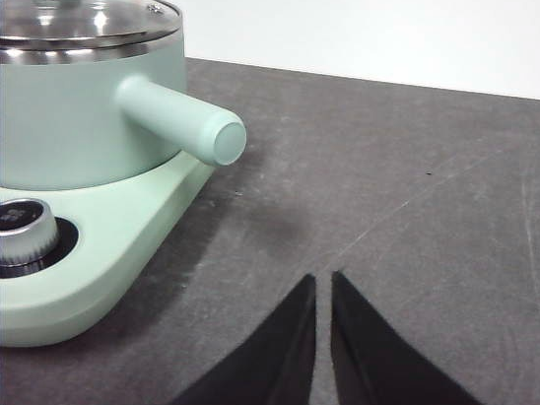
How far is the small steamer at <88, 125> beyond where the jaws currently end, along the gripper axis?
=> 6.2 in
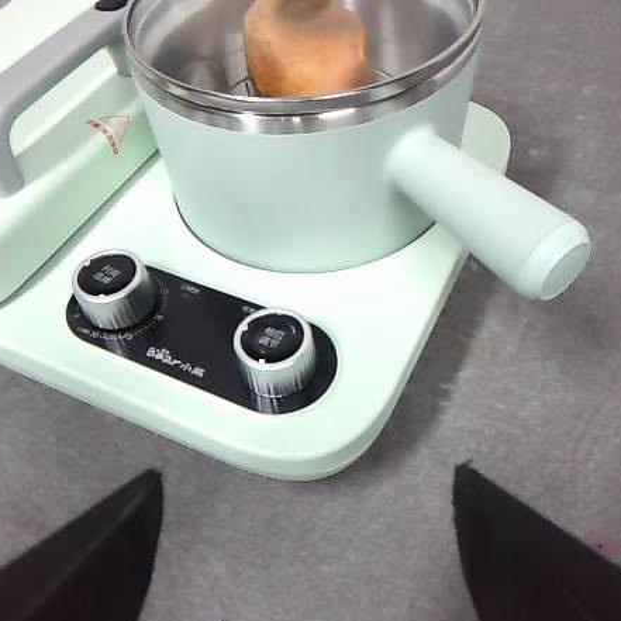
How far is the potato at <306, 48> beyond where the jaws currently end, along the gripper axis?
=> 7.9 in
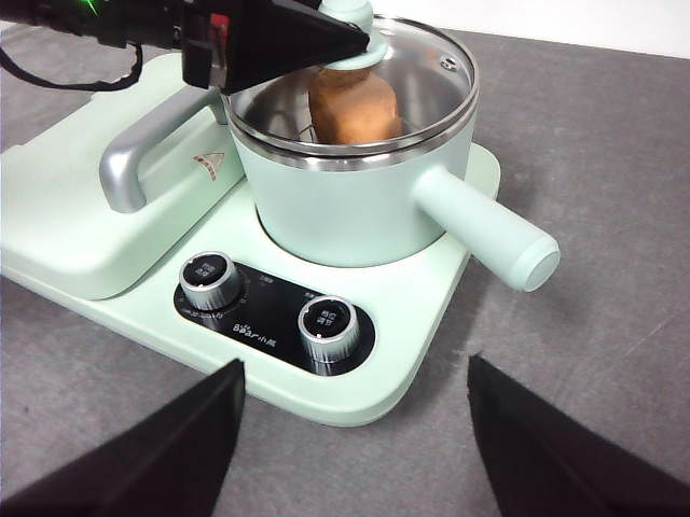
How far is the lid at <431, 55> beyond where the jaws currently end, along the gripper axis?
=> 9.9 in
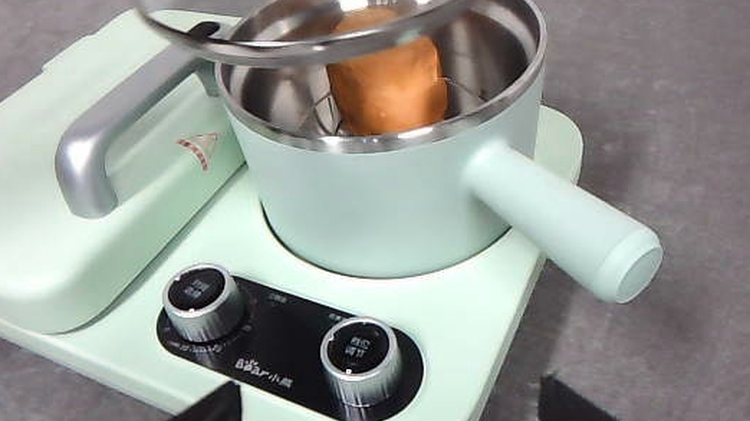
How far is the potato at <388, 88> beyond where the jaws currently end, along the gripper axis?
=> 7.9 in
